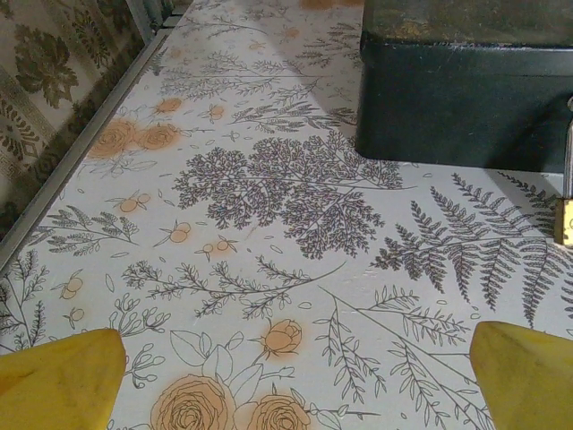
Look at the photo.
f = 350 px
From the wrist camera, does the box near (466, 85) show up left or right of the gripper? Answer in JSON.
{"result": "right"}
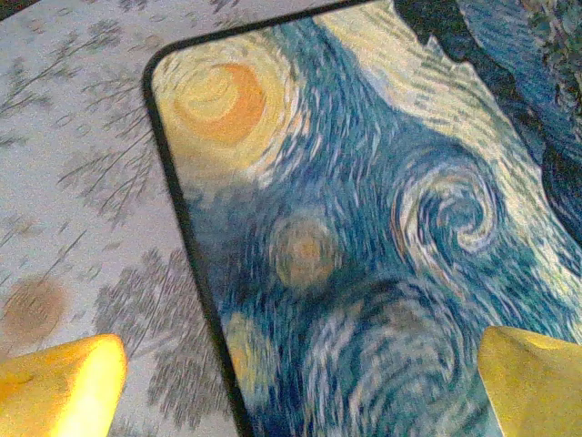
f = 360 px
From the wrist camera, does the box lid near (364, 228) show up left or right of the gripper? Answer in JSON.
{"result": "right"}
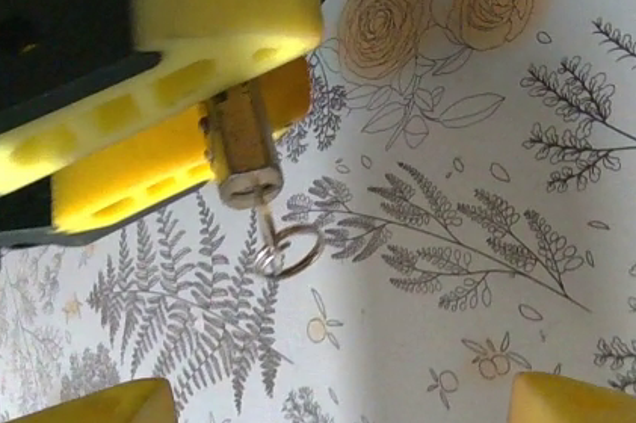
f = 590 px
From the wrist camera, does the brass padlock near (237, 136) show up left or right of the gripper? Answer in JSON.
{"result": "left"}
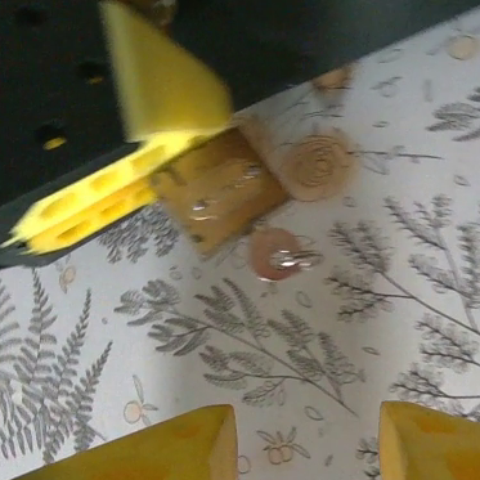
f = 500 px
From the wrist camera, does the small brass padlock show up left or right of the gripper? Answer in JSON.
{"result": "left"}
